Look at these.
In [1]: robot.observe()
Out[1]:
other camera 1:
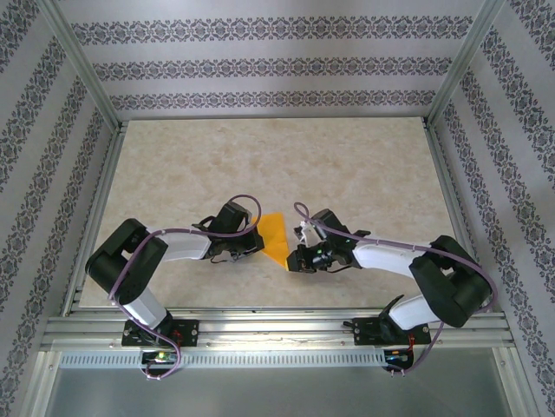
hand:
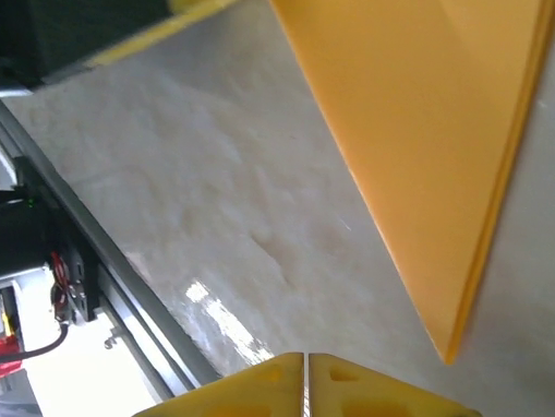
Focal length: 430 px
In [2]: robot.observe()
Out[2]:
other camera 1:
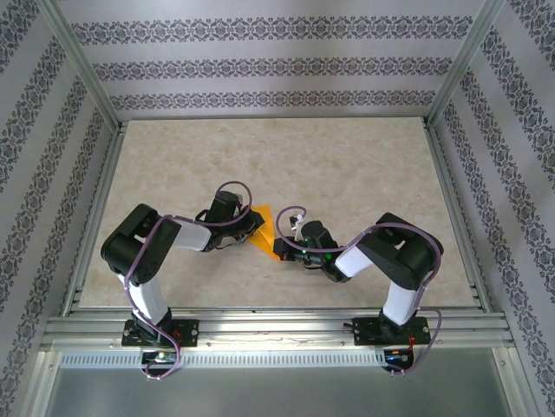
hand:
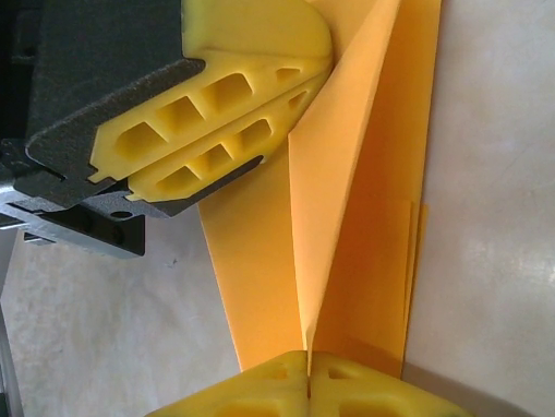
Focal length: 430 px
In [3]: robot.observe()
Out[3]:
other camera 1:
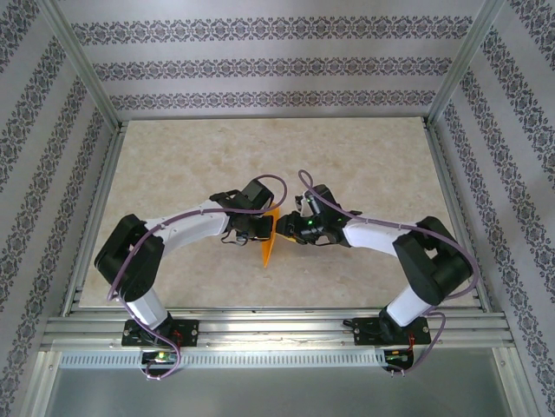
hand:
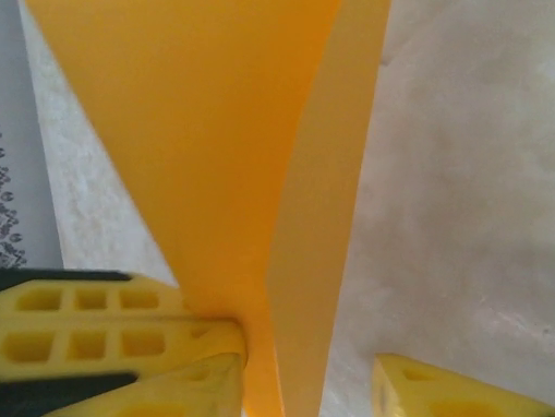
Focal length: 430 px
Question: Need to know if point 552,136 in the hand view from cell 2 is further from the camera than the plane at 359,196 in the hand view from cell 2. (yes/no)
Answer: no

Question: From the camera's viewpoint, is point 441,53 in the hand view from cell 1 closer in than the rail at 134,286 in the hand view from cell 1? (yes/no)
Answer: yes

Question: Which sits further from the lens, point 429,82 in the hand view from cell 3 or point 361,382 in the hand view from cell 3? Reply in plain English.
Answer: Of point 361,382 in the hand view from cell 3 and point 429,82 in the hand view from cell 3, the one with the larger depth is point 361,382 in the hand view from cell 3.

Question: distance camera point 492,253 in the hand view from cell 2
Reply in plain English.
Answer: The distance between the lens and point 492,253 in the hand view from cell 2 is 3.1 inches.

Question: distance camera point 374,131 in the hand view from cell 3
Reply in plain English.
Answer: The range from the camera to point 374,131 in the hand view from cell 3 is 5.4 inches.

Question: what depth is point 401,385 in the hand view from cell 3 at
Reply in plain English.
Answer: The range from the camera to point 401,385 in the hand view from cell 3 is 2.8 inches.

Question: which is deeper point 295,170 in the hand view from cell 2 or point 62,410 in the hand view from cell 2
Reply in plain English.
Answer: Of the two, point 295,170 in the hand view from cell 2 and point 62,410 in the hand view from cell 2, the farther is point 62,410 in the hand view from cell 2.

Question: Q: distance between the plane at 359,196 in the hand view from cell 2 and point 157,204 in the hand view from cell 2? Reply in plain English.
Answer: The Euclidean distance from the plane at 359,196 in the hand view from cell 2 to point 157,204 in the hand view from cell 2 measures 2.2 inches.

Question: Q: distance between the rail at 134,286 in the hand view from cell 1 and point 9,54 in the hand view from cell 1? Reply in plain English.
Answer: The straight-line distance between the rail at 134,286 in the hand view from cell 1 and point 9,54 in the hand view from cell 1 is 7.4 inches.

